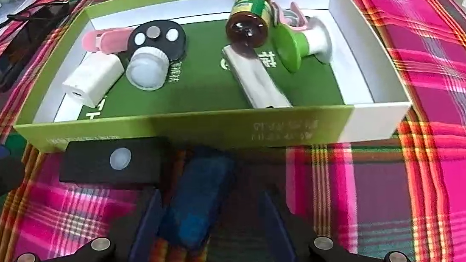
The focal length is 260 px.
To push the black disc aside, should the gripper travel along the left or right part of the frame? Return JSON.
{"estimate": "left"}
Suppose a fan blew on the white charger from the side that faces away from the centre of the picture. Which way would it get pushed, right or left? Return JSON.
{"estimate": "right"}
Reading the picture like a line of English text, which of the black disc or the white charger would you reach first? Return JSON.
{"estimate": "the white charger"}
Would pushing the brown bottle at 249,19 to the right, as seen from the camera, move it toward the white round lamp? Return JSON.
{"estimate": "no"}
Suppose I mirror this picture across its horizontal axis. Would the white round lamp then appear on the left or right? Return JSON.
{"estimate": "left"}
